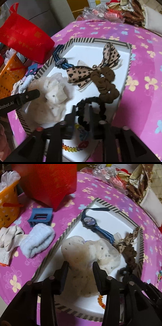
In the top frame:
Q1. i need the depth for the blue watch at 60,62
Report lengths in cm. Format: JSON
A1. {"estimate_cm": 23.1}

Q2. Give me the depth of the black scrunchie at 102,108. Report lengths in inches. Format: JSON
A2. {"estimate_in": 5.1}

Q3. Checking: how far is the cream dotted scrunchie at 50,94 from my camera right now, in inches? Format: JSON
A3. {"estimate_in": 5.5}

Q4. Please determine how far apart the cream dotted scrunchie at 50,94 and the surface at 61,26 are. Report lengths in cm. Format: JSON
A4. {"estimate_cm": 167.5}

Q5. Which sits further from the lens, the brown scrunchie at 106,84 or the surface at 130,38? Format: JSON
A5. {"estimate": "surface at 130,38"}

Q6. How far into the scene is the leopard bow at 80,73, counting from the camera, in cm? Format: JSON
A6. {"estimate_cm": 15.7}

